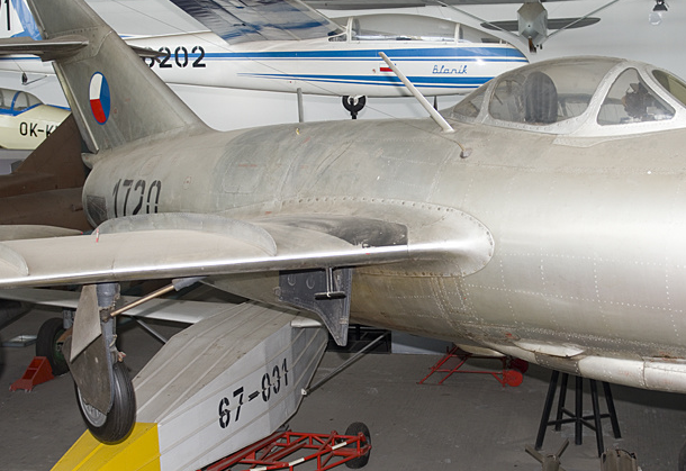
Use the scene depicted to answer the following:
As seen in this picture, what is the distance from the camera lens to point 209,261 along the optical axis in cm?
420

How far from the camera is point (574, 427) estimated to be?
7857 mm

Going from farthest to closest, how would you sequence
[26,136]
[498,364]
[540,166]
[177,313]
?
[26,136] > [498,364] > [177,313] > [540,166]

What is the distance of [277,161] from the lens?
20.2 feet

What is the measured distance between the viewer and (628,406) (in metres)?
8.47

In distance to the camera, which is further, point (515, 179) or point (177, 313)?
point (177, 313)

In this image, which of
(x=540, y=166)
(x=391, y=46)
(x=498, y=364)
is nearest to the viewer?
(x=540, y=166)

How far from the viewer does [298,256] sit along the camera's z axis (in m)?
4.29

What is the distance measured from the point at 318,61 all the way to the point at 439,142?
939cm

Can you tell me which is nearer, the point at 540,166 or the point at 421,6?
the point at 540,166

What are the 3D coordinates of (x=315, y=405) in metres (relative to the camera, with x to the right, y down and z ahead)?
(-0.30, 1.95, 8.81)

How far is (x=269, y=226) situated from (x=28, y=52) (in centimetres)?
476

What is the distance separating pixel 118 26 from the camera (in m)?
21.8

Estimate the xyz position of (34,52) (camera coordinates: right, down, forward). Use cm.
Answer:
(-317, -189, 847)

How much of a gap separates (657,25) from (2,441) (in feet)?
50.9

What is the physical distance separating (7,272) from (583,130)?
3316mm

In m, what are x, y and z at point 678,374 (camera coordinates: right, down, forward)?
(1.87, 0.78, 4.08)

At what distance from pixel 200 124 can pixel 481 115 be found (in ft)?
12.5

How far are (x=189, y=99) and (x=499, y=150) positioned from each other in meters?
17.3

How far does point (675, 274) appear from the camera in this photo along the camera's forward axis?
147 inches

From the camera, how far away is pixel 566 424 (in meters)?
7.88

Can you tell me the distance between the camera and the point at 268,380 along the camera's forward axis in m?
6.87

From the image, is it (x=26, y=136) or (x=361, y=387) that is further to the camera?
(x=26, y=136)
